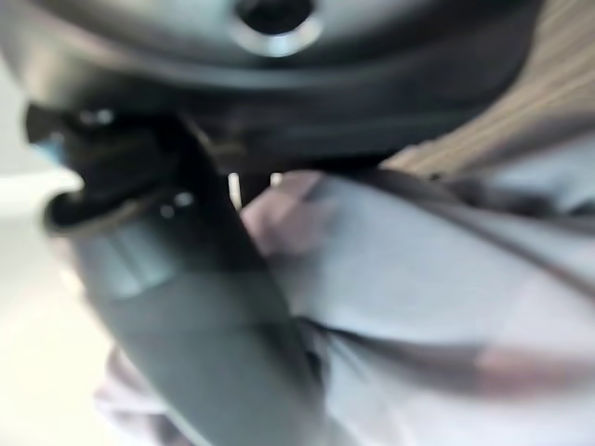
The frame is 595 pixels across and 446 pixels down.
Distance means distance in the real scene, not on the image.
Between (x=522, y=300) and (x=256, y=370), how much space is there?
89mm

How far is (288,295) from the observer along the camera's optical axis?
8.8 centimetres

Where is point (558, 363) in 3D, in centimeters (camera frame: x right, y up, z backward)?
(8.1, -4.1, -8.6)

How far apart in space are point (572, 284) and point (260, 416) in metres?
0.107

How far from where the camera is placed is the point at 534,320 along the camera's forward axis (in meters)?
0.091

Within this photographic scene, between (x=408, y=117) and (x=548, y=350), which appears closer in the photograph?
(x=408, y=117)

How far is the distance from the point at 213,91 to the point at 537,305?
0.114 meters

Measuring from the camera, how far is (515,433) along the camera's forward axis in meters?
0.083

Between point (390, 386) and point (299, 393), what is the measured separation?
30mm

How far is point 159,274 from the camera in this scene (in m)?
0.059

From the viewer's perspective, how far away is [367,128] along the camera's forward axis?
0.064 m

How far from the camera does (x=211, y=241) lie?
0.064 meters

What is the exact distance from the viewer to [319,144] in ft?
0.225

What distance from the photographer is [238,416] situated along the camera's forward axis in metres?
0.075

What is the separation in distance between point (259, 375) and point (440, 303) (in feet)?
0.216

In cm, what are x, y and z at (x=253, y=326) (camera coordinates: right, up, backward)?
(-1.1, -2.4, -7.0)

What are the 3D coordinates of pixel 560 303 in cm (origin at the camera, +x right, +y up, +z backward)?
(8.5, -2.3, -9.1)

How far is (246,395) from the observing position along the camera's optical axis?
0.073 metres

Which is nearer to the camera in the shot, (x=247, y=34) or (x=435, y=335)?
(x=247, y=34)

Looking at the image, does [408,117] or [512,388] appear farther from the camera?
[512,388]
